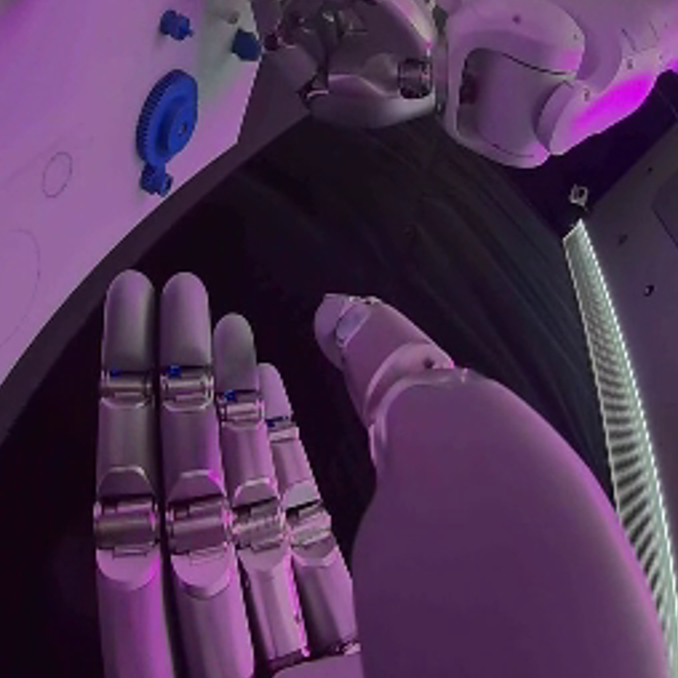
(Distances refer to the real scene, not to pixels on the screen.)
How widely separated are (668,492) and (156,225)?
5.941 feet

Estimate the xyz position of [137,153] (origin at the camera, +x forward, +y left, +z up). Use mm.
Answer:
(245, 149, 117)

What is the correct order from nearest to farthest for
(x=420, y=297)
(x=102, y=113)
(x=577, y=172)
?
(x=102, y=113) < (x=420, y=297) < (x=577, y=172)

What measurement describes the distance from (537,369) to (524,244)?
831mm

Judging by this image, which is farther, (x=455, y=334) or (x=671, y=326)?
(x=671, y=326)

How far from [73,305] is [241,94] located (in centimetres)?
23.1

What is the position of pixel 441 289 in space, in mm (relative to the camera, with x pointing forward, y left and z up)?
(1176, -335, 137)

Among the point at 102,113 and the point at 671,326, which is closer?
the point at 102,113

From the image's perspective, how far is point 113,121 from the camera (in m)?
0.20

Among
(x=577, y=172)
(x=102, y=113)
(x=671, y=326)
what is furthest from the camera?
(x=577, y=172)

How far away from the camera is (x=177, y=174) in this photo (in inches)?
12.86

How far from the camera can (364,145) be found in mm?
1335

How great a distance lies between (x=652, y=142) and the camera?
2.11 m

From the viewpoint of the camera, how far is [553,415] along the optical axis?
128.3 centimetres

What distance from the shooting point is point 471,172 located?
6.421ft

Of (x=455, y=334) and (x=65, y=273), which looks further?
(x=455, y=334)

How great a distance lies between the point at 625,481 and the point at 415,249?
1.30 meters

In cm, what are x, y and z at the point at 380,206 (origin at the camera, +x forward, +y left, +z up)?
(118.5, -13.0, 35.1)

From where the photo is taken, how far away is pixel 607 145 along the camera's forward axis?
7.449 ft

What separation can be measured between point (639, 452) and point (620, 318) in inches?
30.02

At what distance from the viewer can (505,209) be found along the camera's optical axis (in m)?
2.01

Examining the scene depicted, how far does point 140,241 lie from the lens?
1.077 ft

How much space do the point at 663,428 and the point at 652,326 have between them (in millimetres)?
530
